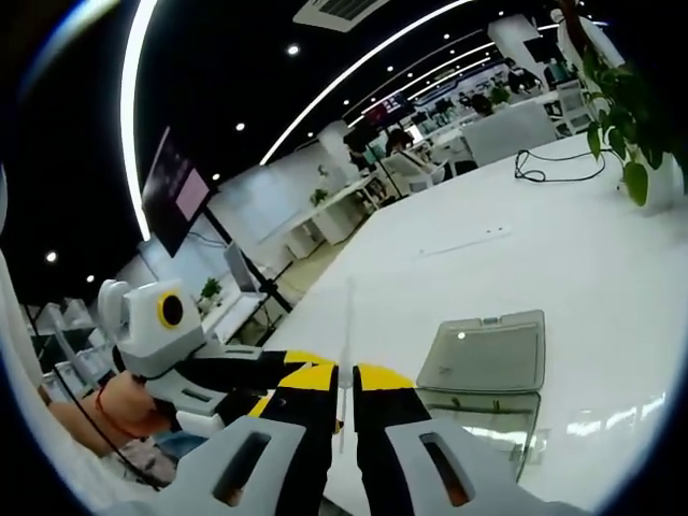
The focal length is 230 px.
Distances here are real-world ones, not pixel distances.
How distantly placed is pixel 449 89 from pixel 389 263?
6.283 m

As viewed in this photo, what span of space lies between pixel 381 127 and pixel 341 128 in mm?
3540

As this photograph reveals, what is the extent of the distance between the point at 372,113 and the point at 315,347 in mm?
2720

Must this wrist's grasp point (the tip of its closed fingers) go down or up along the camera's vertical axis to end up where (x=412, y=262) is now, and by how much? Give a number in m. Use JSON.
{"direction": "up", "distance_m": 0.061}

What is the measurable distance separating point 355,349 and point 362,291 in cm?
21.1

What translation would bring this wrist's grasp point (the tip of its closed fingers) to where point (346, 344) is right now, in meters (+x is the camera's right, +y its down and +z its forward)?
(0.001, 0.119, 0.351)

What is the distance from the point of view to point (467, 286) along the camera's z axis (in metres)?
0.386

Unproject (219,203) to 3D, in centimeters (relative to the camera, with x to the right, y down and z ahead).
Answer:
(-289.1, -136.4, 459.3)

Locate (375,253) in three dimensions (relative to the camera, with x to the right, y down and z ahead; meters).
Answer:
(0.111, -0.033, 0.799)

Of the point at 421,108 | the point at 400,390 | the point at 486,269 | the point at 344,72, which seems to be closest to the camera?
the point at 400,390

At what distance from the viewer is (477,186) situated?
0.698m

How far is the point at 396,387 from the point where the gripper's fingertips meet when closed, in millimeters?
49

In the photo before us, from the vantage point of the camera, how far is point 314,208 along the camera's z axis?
15.374ft

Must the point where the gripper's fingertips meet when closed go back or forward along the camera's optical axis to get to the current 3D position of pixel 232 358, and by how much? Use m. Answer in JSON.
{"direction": "forward", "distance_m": 0.032}

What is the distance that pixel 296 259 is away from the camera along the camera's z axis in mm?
5423

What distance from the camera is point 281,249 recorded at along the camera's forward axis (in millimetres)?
5238

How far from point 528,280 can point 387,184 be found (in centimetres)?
418.9

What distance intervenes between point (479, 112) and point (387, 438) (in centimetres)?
199.3

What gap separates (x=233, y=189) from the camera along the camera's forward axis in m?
4.821

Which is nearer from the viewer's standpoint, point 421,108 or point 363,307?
point 363,307

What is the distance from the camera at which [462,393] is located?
197 mm

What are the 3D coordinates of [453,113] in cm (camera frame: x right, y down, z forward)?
(283.8, -389.2, 449.1)

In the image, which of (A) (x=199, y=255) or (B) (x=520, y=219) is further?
(A) (x=199, y=255)

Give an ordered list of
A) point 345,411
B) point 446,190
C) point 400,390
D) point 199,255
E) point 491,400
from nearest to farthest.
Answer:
point 400,390 → point 491,400 → point 345,411 → point 446,190 → point 199,255

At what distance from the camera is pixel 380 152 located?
11.168 feet

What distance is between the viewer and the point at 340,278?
0.805 m

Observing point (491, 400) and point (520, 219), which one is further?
point (520, 219)
